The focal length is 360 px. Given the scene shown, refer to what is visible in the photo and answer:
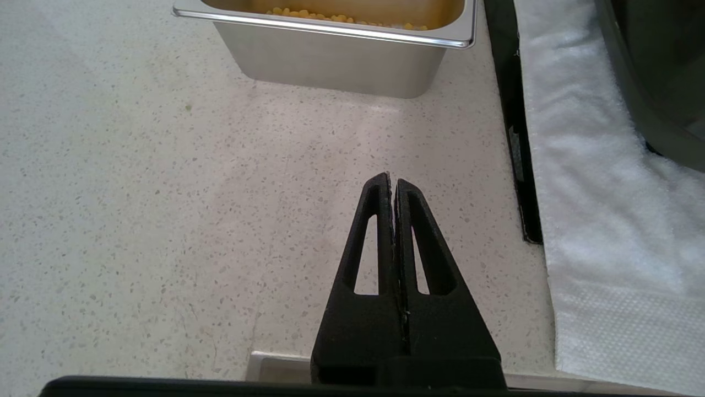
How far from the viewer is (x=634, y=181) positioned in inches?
11.57

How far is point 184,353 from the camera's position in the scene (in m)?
0.245

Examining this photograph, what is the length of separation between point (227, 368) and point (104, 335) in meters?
0.094

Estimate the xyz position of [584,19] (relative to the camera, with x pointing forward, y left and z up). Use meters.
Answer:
(0.379, -0.247, 0.198)

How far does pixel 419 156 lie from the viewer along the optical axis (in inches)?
12.29

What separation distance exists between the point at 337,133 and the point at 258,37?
102mm

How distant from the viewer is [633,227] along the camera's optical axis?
0.901 ft

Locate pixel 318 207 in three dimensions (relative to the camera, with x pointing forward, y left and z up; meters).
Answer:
(0.289, 0.029, -0.003)

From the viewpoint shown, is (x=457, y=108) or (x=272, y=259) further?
(x=457, y=108)

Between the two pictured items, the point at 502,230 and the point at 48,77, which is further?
the point at 48,77

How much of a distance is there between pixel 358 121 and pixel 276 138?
77mm

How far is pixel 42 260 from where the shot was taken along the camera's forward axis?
0.908 ft

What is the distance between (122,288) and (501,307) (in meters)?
0.280

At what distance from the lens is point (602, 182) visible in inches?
11.59

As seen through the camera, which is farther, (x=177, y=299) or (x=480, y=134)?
(x=480, y=134)

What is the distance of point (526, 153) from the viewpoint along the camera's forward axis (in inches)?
12.28

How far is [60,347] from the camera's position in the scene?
24.9 cm

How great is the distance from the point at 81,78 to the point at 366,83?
0.291 meters

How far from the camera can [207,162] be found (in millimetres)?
310

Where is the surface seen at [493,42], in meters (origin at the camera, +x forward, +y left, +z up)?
(0.383, -0.151, 0.175)
